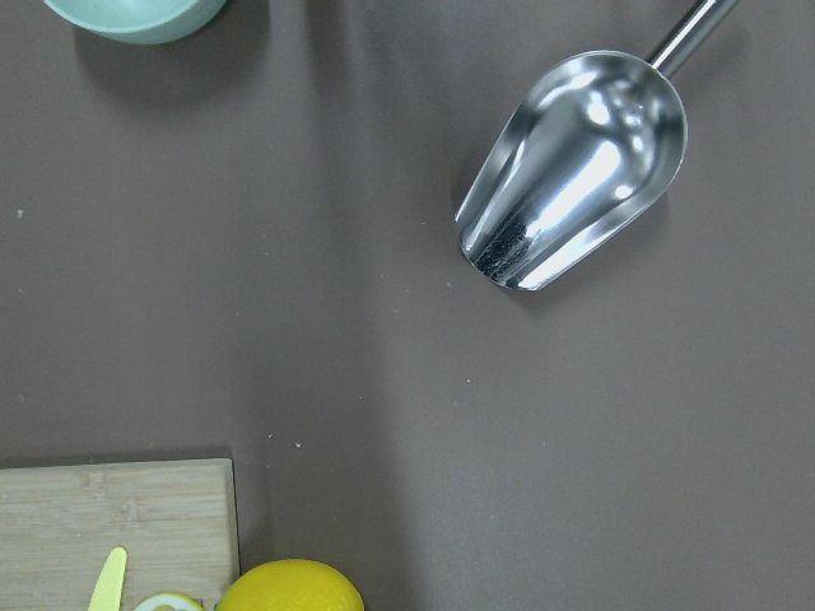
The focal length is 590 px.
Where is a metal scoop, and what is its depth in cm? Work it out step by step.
Location: (590, 149)
Edge pixels: (535, 85), (672, 180)
Size in the image = sqrt((672 - 535)^2 + (180 - 85)^2) = 167 px
Actual size: about 9.6 cm
Distance = focal length * actual size / size in the image = 590 * 9.6 / 167 = 33.9 cm
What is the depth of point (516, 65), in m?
0.38
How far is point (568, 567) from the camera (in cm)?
37.2
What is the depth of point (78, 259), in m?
0.40
